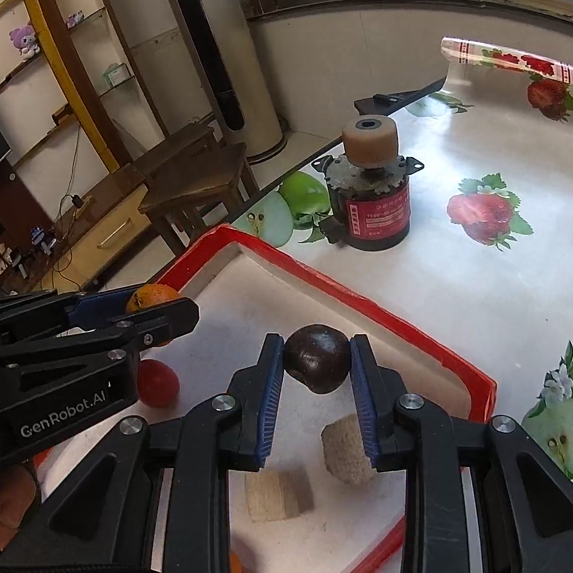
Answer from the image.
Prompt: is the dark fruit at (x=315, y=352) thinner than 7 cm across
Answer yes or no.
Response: yes

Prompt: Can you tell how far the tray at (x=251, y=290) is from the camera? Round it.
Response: About 21 cm from the camera.

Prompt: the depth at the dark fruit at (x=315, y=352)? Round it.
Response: Approximately 11 cm.

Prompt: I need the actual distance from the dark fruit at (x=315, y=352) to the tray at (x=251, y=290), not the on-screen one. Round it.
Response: approx 11 cm

